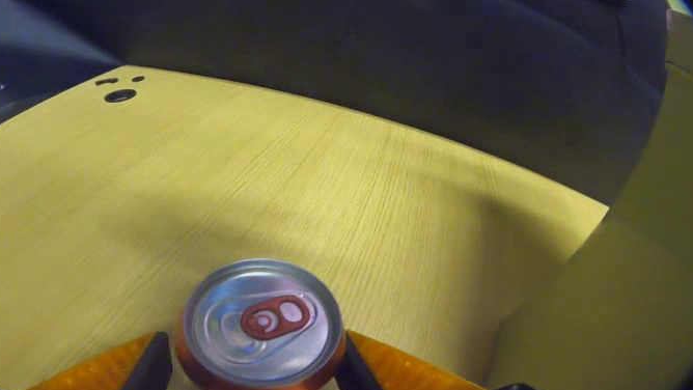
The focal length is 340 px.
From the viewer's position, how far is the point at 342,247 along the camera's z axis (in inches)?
10.67

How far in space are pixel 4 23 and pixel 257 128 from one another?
642mm

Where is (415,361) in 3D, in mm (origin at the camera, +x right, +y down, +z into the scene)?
(32, 73, 117)

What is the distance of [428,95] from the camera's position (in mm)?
412

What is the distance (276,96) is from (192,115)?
0.14m

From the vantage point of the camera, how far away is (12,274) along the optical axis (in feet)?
0.52

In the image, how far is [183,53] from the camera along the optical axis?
44.6 centimetres

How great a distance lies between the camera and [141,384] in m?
0.08

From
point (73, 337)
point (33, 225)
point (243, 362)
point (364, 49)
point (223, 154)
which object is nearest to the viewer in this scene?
point (243, 362)

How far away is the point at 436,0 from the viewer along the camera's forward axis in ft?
0.98

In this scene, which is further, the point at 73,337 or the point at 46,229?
the point at 46,229

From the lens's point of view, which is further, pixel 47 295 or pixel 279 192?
pixel 279 192

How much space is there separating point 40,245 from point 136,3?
42.9 centimetres

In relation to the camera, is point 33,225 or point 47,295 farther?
point 33,225

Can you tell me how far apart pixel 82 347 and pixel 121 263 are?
83mm

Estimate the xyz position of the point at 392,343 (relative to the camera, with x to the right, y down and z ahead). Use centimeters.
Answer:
(3.8, 11.5, 21.1)

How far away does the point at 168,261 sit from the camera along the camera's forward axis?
0.720 feet

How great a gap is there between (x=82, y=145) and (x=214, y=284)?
1.158 feet

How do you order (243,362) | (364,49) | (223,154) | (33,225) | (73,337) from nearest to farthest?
(243,362), (73,337), (33,225), (223,154), (364,49)

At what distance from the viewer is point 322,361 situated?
96 mm

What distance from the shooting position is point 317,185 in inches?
12.87

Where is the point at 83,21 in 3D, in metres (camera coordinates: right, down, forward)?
(-0.439, -0.373, 0.382)

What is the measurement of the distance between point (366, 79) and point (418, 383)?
15.77 inches
